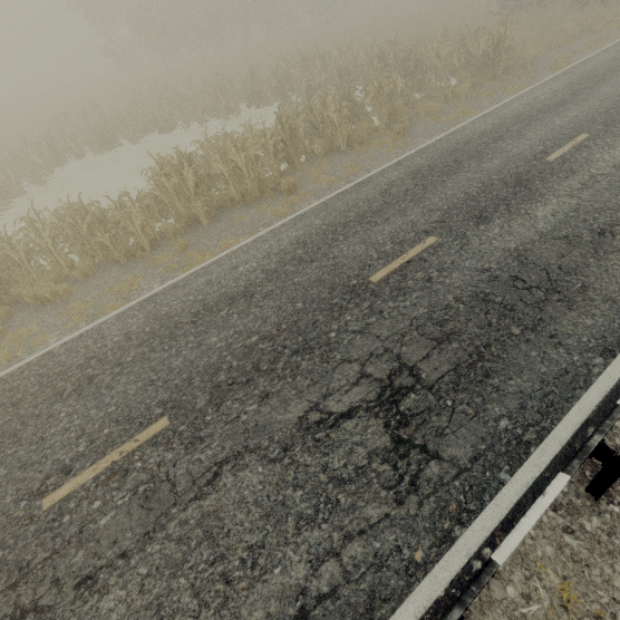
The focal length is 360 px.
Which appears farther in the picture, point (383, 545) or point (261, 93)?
point (261, 93)

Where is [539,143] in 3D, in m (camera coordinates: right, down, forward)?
(6.02, -4.37, 9.20)

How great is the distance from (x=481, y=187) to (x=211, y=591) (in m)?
8.82

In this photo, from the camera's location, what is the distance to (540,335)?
5.08 metres

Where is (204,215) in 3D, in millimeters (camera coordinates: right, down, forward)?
(-2991, -2680, 10229)

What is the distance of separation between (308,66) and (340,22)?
2791 cm

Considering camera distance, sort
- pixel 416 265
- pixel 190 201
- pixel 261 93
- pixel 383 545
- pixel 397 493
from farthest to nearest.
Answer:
pixel 261 93 → pixel 190 201 → pixel 416 265 → pixel 397 493 → pixel 383 545

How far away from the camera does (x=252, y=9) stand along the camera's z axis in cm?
3432

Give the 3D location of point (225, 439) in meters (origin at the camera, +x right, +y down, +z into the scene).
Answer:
(-1.14, 1.76, 4.86)

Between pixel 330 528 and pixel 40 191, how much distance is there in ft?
70.1

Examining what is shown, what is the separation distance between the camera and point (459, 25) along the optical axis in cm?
2332

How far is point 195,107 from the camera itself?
1927 centimetres

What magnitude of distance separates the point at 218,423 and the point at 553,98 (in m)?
13.9

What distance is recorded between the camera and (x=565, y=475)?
3.12 m

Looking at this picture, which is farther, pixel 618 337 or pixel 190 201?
pixel 190 201

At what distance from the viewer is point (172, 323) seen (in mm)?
6970

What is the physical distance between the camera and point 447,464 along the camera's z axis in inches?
162

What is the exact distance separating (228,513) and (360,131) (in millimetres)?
12075

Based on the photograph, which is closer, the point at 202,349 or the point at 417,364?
the point at 417,364

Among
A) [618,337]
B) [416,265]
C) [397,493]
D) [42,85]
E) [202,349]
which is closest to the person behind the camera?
[397,493]
